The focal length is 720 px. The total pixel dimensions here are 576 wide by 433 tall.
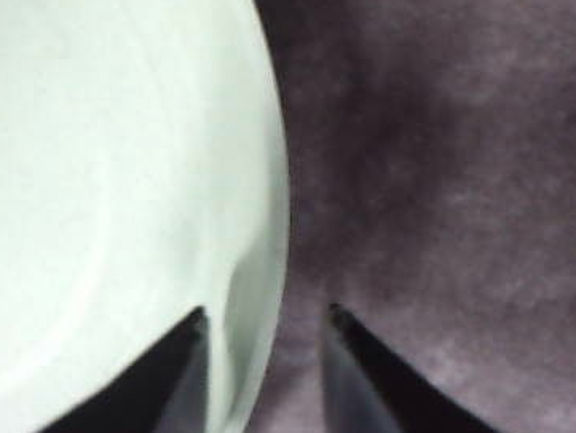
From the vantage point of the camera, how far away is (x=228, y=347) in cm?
14.1

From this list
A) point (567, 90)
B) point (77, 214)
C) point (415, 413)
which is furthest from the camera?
point (77, 214)

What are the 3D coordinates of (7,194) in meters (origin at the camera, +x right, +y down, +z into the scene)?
(-0.061, -0.005, 0.156)

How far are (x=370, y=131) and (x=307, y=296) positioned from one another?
1.44 inches

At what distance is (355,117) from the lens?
14.1 cm

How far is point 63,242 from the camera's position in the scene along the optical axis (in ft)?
0.51

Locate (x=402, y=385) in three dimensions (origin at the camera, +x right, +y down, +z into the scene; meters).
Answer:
(0.016, 0.023, 0.101)

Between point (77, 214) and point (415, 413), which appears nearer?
point (415, 413)

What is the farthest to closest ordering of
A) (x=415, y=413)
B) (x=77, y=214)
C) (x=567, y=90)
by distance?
(x=77, y=214) → (x=567, y=90) → (x=415, y=413)

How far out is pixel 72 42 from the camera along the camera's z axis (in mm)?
143

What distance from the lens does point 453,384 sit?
147mm

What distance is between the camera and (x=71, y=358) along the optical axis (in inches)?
6.29

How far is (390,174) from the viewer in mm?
142

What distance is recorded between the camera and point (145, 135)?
146 mm

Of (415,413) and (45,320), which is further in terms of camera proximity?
(45,320)

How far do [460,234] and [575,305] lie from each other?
0.082 ft

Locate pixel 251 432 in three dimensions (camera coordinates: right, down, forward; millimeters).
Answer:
(-8, 47, 158)

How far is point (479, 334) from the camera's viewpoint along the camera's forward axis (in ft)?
0.47

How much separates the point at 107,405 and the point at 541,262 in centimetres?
8.6

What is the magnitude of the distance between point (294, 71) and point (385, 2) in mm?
22

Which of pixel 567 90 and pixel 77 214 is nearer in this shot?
pixel 567 90

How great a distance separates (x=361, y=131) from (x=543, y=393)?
62 millimetres

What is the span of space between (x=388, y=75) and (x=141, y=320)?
72 millimetres
